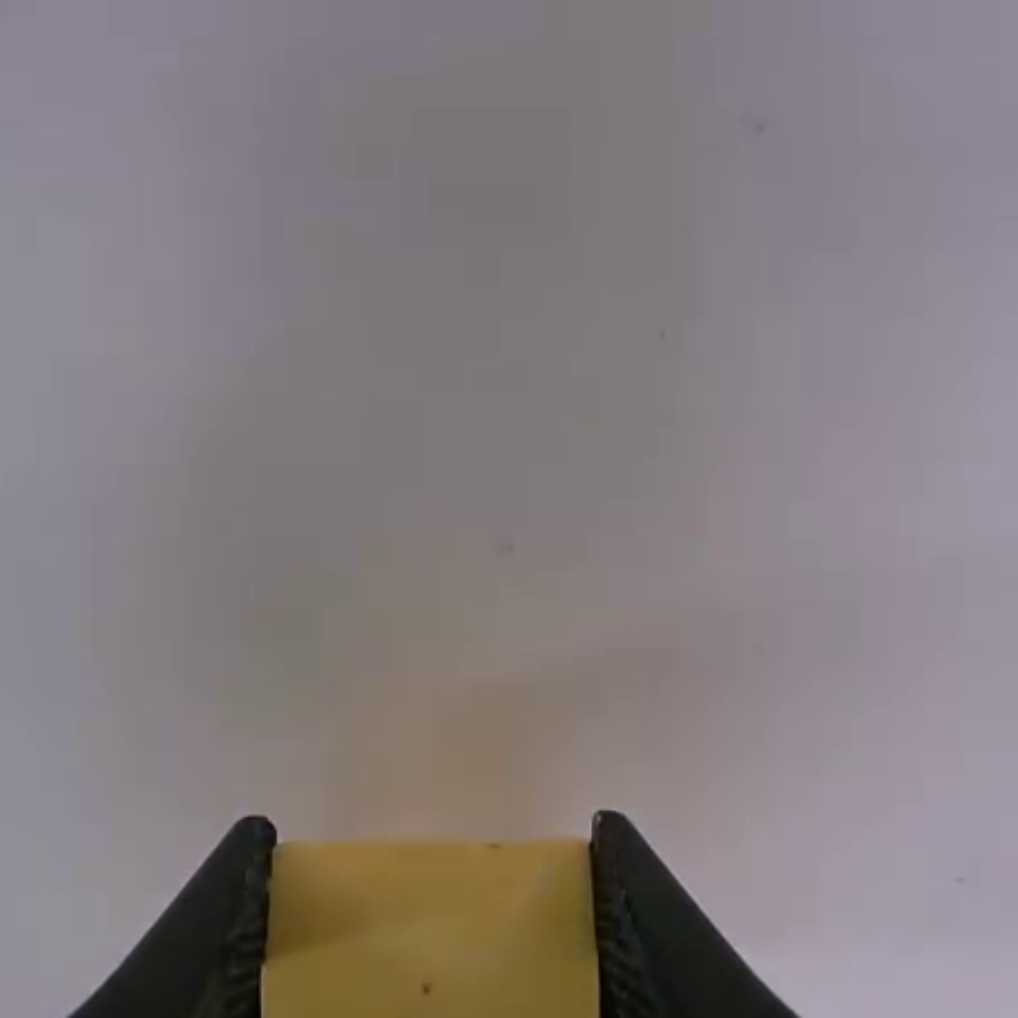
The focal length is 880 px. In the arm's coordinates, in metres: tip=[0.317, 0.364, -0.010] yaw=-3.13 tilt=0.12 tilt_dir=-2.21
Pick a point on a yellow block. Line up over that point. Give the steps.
Yellow block: at (429, 961)
Where the gripper would land: (437, 867)
Offset right in the image ≈ -0.002 m
Offset up in the image ≈ 0.002 m
Image right, in the arm's axes = (cos(yaw), sin(yaw)) = (cos(-3.13), sin(-3.13)) = (-1.000, -0.012)
Image up, in the arm's axes = (-sin(yaw), cos(yaw)) = (0.012, -1.000)
Move = offset right * image right + offset up * image up = -0.002 * (-1.000, -0.012) + 0.002 * (0.012, -1.000) = (0.002, -0.002) m
New position = tip + move = (0.317, 0.364) + (0.002, -0.002) = (0.319, 0.362) m
Length of the move = sqrt(0.002^2 + (-0.002)^2) = 0.003 m
Already lined up (within 0.02 m)? 0.003 < 0.02, so yes
